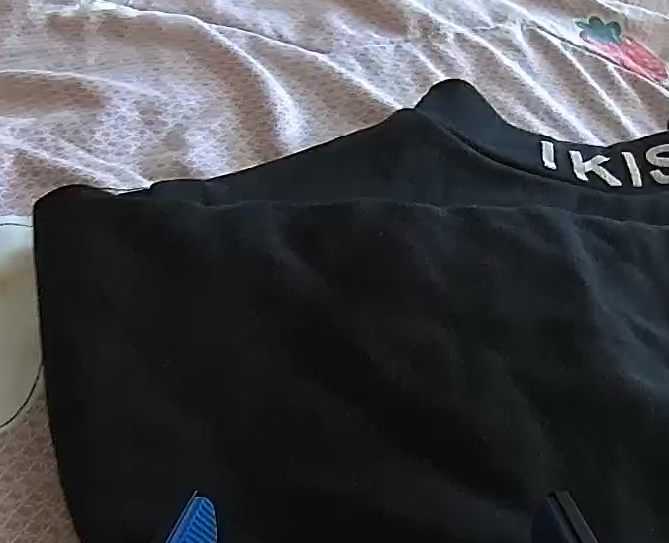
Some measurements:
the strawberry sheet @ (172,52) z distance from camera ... 26.5 cm.
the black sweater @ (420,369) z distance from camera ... 14.4 cm.
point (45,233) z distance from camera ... 16.1 cm.
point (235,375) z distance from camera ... 14.1 cm.
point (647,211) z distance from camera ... 22.2 cm.
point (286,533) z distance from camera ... 11.6 cm.
